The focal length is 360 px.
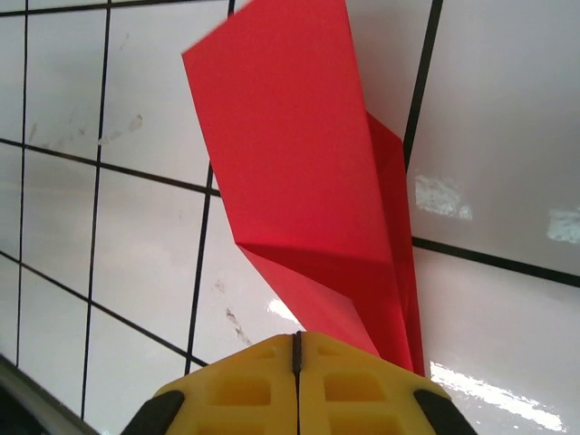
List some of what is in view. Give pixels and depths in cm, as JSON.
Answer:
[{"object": "paper", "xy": [299, 163], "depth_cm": 13.7}]

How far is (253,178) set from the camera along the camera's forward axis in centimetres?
15.7

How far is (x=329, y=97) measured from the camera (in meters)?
0.121

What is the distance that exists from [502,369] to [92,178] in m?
0.258

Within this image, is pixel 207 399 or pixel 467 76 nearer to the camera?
pixel 207 399

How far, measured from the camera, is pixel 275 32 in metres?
0.128

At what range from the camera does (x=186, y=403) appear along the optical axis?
0.060 metres

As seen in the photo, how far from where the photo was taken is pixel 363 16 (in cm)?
14.7

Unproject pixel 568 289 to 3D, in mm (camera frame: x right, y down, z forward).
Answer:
(95, 23, 121)

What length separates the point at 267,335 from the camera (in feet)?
0.603

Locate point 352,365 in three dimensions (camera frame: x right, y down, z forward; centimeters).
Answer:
(1.3, 2.9, 7.2)

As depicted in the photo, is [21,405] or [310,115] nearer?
[310,115]

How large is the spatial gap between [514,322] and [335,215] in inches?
3.00

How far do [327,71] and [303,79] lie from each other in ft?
0.035

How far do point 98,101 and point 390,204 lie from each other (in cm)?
20.7

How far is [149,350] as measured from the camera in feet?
0.756

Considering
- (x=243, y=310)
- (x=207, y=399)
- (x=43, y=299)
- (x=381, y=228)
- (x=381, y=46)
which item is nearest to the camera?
(x=207, y=399)

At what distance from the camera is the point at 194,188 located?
0.201m
